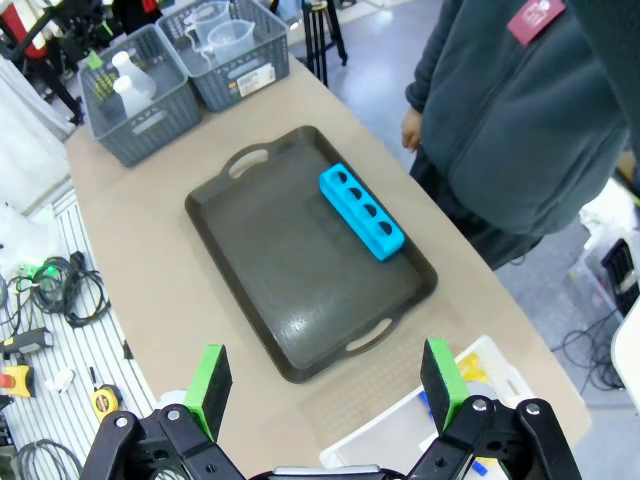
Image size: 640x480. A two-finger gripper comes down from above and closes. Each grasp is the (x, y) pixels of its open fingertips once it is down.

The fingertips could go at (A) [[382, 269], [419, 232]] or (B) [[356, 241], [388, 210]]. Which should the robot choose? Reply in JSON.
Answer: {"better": "B", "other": "off_balance"}

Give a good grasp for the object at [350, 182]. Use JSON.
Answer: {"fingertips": [[336, 222], [374, 190]]}

